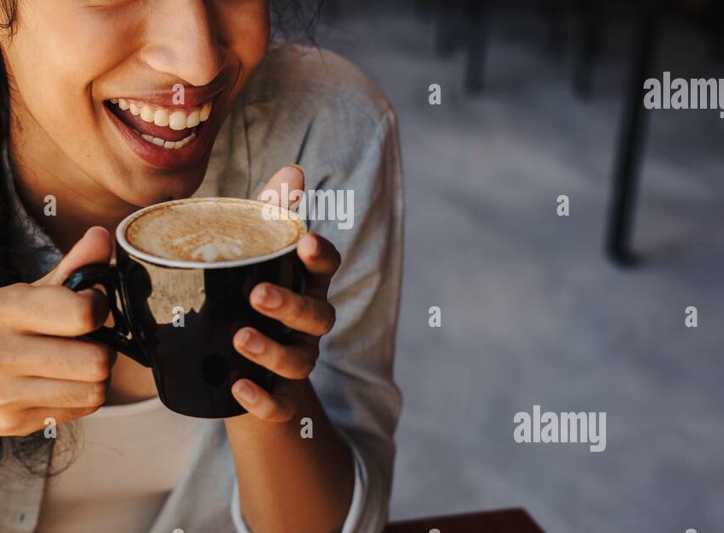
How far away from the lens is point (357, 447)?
2.32ft

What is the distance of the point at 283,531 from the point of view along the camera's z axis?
663mm

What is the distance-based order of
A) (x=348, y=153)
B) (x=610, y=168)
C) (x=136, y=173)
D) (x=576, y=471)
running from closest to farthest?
1. (x=136, y=173)
2. (x=348, y=153)
3. (x=576, y=471)
4. (x=610, y=168)

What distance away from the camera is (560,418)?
190 cm

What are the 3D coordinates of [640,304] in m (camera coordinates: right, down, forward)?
(0.58, 0.08, 2.25)

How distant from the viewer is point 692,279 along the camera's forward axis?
2.36m

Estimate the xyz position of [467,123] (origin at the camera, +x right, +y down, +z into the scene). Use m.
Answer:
(0.30, -0.41, 3.05)

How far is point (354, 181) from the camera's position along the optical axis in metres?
0.70

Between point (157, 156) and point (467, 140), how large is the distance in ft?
8.02

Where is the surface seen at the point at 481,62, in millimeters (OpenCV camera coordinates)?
(382, -654, 3422)

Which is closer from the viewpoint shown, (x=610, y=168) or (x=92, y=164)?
(x=92, y=164)

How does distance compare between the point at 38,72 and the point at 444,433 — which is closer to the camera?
the point at 38,72

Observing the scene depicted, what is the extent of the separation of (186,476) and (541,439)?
1.19 meters

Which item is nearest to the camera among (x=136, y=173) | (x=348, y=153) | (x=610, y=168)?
(x=136, y=173)

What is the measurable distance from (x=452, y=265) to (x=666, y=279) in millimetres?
469

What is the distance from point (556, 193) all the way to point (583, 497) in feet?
3.81

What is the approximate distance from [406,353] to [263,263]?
1561mm

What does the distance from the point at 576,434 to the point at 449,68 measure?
1775 mm

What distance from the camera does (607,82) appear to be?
3572 mm

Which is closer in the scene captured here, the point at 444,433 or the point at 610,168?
the point at 444,433

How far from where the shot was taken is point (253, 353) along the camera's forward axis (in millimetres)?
443

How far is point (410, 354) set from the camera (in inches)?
77.8

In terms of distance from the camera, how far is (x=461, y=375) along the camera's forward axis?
1.94 metres
